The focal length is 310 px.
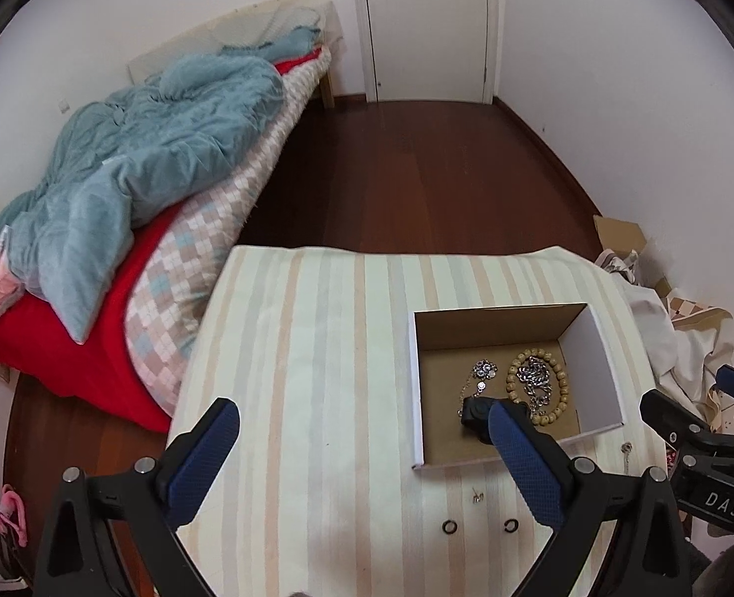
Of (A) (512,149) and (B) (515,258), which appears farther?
(A) (512,149)

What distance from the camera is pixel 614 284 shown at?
0.33m

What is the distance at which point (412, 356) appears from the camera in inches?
8.71

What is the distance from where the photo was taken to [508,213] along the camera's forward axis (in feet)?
3.54

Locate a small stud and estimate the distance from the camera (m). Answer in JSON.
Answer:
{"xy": [477, 496], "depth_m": 0.211}

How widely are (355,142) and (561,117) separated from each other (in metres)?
1.09

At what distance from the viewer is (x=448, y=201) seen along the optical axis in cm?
112.9

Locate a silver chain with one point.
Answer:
(534,377)

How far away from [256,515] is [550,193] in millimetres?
1506

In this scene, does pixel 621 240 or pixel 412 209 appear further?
pixel 412 209

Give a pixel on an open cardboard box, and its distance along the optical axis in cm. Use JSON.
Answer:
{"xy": [417, 386], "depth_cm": 20.6}

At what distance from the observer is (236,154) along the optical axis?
527mm

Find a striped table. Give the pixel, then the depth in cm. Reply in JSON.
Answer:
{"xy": [311, 352], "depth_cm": 30.9}

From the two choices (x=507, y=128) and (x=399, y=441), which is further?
(x=507, y=128)

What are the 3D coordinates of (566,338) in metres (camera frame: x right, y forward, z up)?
(0.210, 0.268, -0.039)

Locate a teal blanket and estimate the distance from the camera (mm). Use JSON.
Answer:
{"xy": [127, 173], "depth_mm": 310}

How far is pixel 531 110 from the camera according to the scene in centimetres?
134.9

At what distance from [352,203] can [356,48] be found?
4.522ft

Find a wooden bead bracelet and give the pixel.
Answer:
(561, 386)

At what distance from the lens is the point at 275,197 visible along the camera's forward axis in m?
1.22

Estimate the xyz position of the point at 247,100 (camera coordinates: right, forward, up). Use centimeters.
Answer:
(-30.0, 60.9, 50.6)

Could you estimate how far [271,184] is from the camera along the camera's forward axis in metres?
1.29

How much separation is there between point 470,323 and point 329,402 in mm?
150
